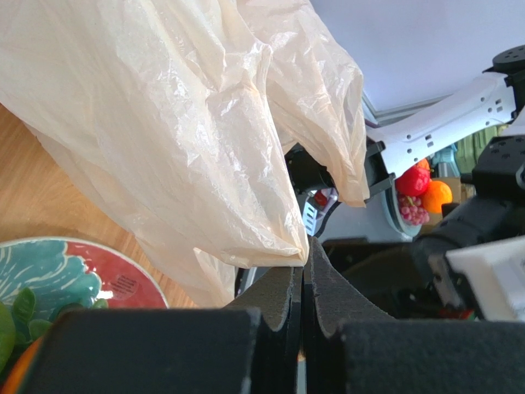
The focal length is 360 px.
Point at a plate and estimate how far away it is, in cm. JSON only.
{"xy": [70, 268], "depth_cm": 27.7}
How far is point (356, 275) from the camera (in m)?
0.206
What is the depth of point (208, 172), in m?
0.106
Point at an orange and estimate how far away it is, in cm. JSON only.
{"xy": [437, 196], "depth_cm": 81.5}
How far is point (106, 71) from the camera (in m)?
0.102
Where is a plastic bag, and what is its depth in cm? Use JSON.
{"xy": [128, 78], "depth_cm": 10.0}
